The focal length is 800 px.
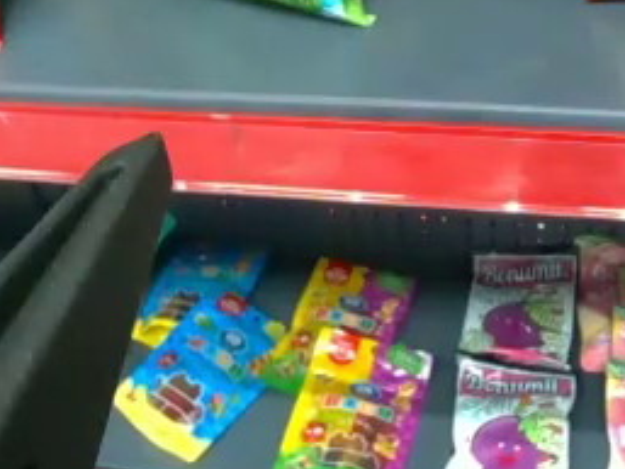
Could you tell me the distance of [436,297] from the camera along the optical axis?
2.638 feet

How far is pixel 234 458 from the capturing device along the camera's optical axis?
71.1cm

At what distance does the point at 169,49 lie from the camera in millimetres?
436

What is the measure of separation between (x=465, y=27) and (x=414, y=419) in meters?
0.399

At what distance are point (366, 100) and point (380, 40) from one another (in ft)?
0.211

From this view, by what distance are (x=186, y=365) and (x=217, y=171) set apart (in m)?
0.400

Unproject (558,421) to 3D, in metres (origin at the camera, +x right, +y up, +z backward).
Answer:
(0.209, -0.159, -0.670)

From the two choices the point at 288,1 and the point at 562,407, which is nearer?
the point at 288,1

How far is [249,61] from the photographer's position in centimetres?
41.1

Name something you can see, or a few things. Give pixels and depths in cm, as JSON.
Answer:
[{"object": "red edge strip", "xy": [448, 188], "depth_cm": 35.9}]

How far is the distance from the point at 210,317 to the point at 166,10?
38.0 cm

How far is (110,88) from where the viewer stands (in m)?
0.410

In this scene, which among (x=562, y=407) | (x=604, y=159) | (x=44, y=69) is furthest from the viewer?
(x=562, y=407)

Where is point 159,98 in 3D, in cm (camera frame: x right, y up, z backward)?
(-7.3, 6.6, -39.7)

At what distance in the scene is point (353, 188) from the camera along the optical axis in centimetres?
37.2

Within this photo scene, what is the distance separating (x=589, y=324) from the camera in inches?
29.05

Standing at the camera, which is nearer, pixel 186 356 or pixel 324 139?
pixel 324 139

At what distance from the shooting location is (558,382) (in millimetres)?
696
